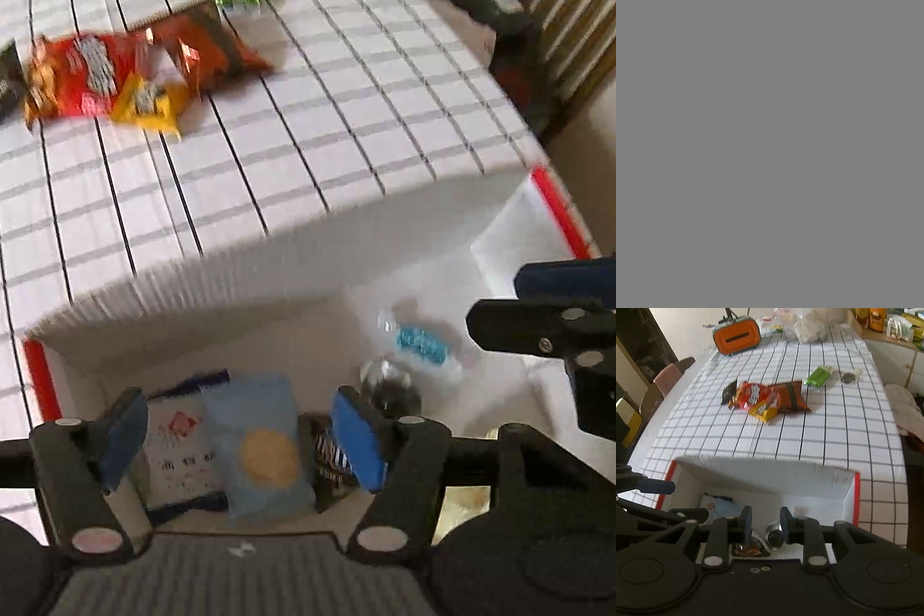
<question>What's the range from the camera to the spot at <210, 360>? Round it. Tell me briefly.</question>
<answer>Maybe 11 inches.</answer>
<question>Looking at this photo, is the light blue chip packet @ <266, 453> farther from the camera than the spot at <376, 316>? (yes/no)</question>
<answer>no</answer>
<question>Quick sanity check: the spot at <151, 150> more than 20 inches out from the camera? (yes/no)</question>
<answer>no</answer>
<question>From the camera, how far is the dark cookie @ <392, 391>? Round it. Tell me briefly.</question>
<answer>12 inches.</answer>
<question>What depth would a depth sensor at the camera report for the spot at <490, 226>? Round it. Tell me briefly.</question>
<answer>Its depth is about 12 inches.</answer>
